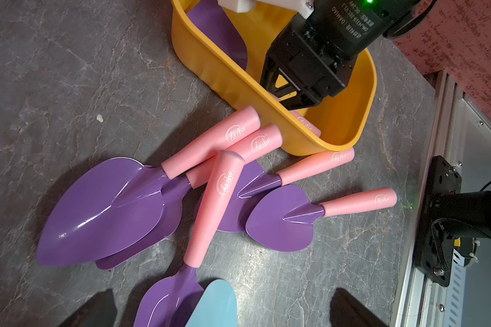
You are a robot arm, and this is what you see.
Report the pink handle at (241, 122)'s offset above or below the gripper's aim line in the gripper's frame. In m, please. The gripper's vertical error to the pink handle at (241, 122), expressed in its own frame, is 0.03 m up.
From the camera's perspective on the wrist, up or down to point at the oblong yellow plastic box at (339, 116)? In this camera frame, the fingers aim at the oblong yellow plastic box once they move up.
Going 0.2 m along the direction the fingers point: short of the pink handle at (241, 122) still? No.
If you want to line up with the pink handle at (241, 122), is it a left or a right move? Measured against the claw, the pink handle at (241, 122) lies right.
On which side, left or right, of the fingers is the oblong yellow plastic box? With the gripper as reference, the oblong yellow plastic box sits to the right.
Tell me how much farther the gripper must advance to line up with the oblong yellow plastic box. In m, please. The along-axis distance from the fingertips to the oblong yellow plastic box works out to 0.23 m.
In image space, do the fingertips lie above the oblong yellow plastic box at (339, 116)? No.
